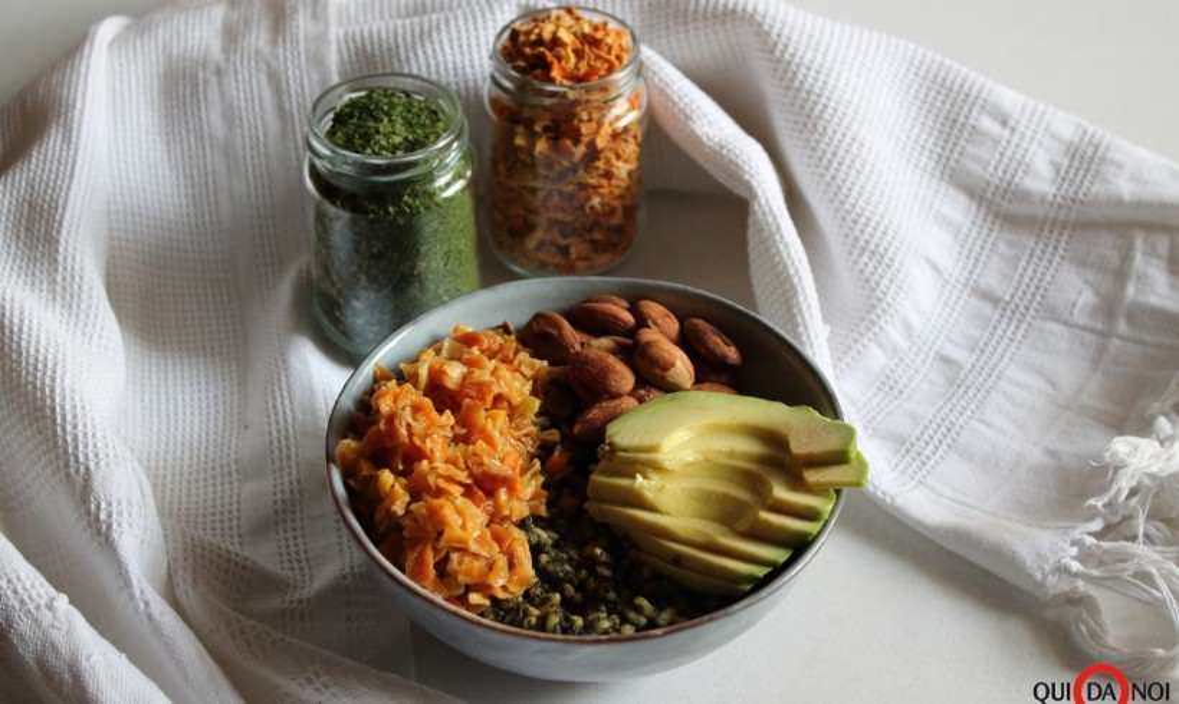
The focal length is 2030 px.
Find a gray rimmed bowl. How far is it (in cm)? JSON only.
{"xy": [585, 651], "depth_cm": 56.2}
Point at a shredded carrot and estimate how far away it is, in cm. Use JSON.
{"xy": [452, 464], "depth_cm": 59.6}
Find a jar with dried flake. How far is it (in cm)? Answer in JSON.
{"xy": [564, 142], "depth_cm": 70.0}
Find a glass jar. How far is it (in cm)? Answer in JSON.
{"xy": [388, 209], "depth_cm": 66.8}
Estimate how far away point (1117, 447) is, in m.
0.648
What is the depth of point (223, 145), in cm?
73.0
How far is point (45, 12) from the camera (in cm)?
82.5
